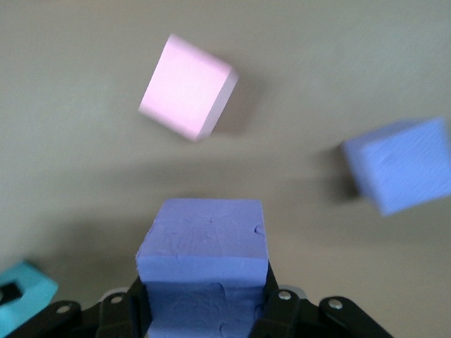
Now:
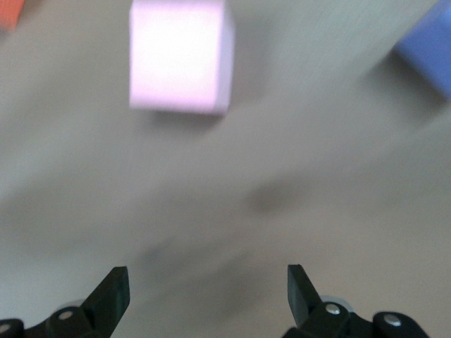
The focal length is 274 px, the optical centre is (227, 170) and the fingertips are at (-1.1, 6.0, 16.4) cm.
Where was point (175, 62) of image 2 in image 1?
[182, 93]
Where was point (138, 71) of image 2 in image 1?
[153, 87]
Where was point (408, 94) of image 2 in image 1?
[335, 181]
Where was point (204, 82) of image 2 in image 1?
[197, 115]
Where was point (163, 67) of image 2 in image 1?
[172, 93]
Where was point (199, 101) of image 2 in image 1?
[189, 126]
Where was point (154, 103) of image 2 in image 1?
[156, 115]
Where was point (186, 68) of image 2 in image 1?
[188, 101]
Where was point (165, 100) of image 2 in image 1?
[165, 116]
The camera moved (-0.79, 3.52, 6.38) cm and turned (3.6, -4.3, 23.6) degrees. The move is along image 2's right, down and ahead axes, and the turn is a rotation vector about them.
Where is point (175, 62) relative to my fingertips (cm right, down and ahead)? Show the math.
Same point in image 1: (182, 93)
Lens distortion: small
With the camera's turn undone = (182, 93) rotated by (-3.6, 4.3, -23.6) degrees = (180, 131)
Shift in y = 131 − 62 = 69 px
Pixels from centre = 131 − 170 = -39 px
Depth = (focal length × move down − pixels from centre × move ahead) ÷ shift = (274 × 3.52 − (-39) × 6.38) ÷ 69 = (964.48 − (-248.82)) ÷ 69 = 1213.3 ÷ 69 = 17.6 cm
Right of the camera = (x − centre x) × depth ÷ focal length = (175 − 227) × 17.6 ÷ 274 = -3.3 cm
Down from the camera = (y − centre y) × depth ÷ focal length = (62 − 170) × 17.6 ÷ 274 = -6.9 cm
Offset = (right, down, depth) − fingertips = (-3.3, -6.9, 17.6) − (-1.1, 6.0, 16.4) = (-2.2, -12.9, 1.2) cm
Between the fingers? no
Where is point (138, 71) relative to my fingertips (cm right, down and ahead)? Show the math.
Same point in image 1: (153, 87)
Lens distortion: small
With the camera's turn undone = (153, 87) rotated by (-3.6, 4.3, -23.6) degrees = (152, 138)
Shift in y = 138 − 71 = 67 px
Pixels from centre = 138 − 170 = -32 px
Depth = (focal length × move down − pixels from centre × move ahead) ÷ shift = (274 × 3.52 − (-32) × 6.38) ÷ 67 = (964.48 − (-204.16)) ÷ 67 = 1168.64 ÷ 67 = 17.4 cm
Right of the camera = (x − centre x) × depth ÷ focal length = (138 − 227) × 17.4 ÷ 274 = -5.7 cm
Down from the camera = (y − centre y) × depth ÷ focal length = (71 − 170) × 17.4 ÷ 274 = -6.3 cm
Offset = (right, down, depth) − fingertips = (-5.7, -6.3, 17.4) − (-1.1, 6.0, 16.4) = (-4.6, -12.3, 1.0) cm
Between the fingers? no
